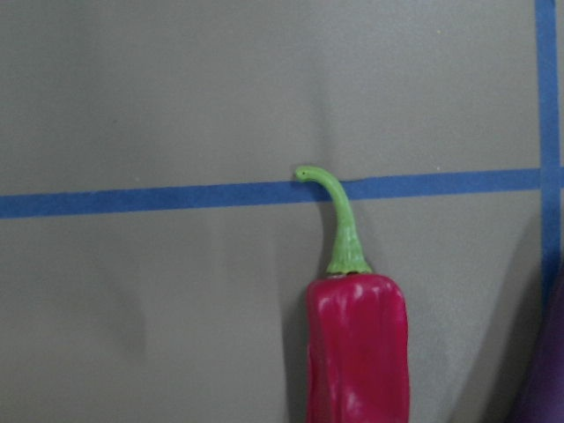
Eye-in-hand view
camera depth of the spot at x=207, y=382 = 187 mm
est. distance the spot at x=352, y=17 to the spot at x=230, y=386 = 175 mm
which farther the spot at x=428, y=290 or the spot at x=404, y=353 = The spot at x=428, y=290
